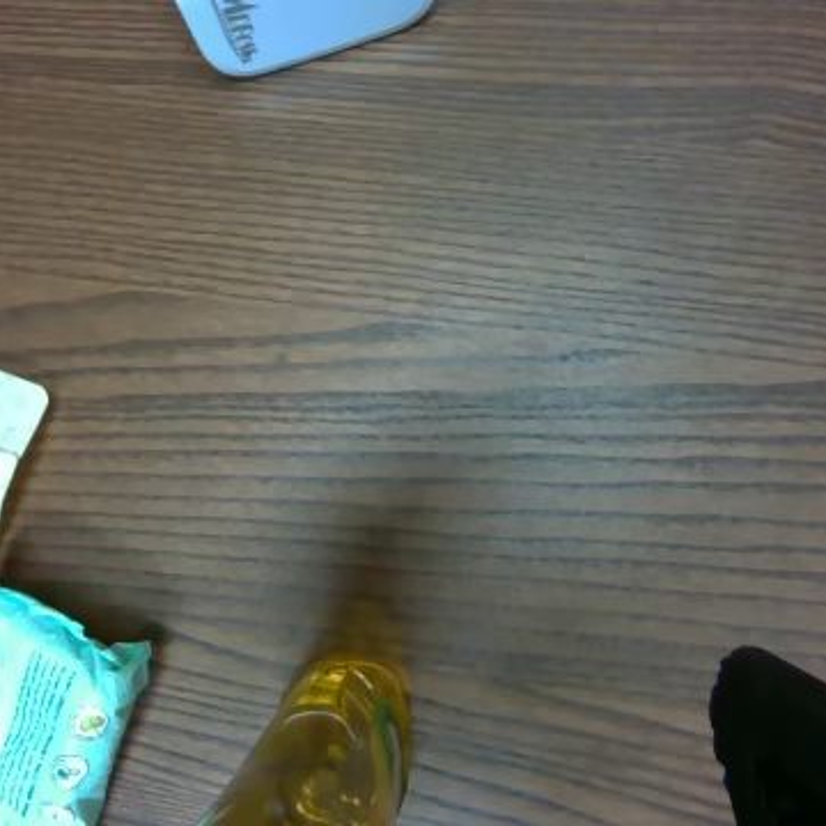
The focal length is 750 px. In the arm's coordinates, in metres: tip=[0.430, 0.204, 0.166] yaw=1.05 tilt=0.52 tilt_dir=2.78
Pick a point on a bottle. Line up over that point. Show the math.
Bottle: pixel (322, 776)
Going straight down, the gripper lands at: (403, 547)
Gap right in the image ≈ -0.016 m
Gap up in the image ≈ -0.046 m
Image right, in the arm's axes = (cos(yaw), sin(yaw)) = (cos(1.05), sin(1.05)) = (0.498, 0.867)
Image up, in the arm's axes = (-sin(yaw), cos(yaw)) = (-0.867, 0.498)
Move = gap right · image right + gap up · image up = -0.016 · (0.498, 0.867) + (-0.046) · (-0.867, 0.498) = (0.032, -0.037) m
Goal = tip + move = (0.430, 0.204) + (0.032, -0.037) = (0.462, 0.167) m
Length of the move = √(0.032² + (-0.037)²) = 0.049 m
Lined up before the move (within 0.02 m)? 0.049 ≥ 0.02, so no
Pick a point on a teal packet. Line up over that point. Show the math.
Teal packet: pixel (51, 689)
Going straight down, the gripper lands at: (403, 547)
Gap right in the image ≈ -0.112 m
Gap up in the image ≈ -0.044 m
Image right, in the arm's axes = (cos(yaw), sin(yaw)) = (cos(1.05), sin(1.05)) = (0.498, 0.867)
Image up, in the arm's axes = (-sin(yaw), cos(yaw)) = (-0.867, 0.498)
Move = gap right · image right + gap up · image up = -0.112 · (0.498, 0.867) + (-0.044) · (-0.867, 0.498) = (-0.018, -0.119) m
Goal = tip + move = (0.430, 0.204) + (-0.018, -0.119) = (0.412, 0.085) m
Length of the move = √((-0.018)² + (-0.119)²) = 0.120 m
Lined up before the move (within 0.02 m)? 0.120 ≥ 0.02, so no
